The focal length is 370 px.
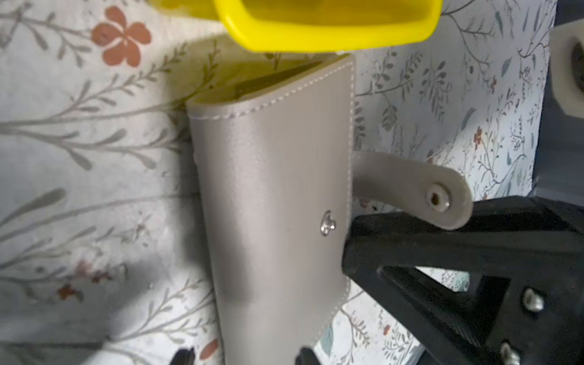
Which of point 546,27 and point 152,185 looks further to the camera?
point 546,27

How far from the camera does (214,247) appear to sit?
0.109 m

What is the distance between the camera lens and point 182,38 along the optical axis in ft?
0.322

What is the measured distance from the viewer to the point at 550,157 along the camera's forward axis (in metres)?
0.582

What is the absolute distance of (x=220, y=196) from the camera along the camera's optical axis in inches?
3.94

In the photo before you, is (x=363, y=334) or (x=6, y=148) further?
(x=363, y=334)

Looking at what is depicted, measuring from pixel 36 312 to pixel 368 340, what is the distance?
0.639 ft

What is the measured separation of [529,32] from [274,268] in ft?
1.322

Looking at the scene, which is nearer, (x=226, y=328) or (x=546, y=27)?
(x=226, y=328)

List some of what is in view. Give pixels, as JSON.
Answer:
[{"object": "yellow tray", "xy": [326, 32]}]

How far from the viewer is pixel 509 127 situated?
0.407 metres

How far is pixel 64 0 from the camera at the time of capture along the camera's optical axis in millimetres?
73

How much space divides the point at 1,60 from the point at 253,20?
0.053 metres

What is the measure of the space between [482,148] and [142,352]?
32.5 cm

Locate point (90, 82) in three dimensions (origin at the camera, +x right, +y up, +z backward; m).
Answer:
(-0.048, 0.022, -0.081)

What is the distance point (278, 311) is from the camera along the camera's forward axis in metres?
0.127

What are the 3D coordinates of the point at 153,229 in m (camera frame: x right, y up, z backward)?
(-0.041, -0.013, -0.103)

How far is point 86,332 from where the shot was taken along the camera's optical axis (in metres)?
0.093
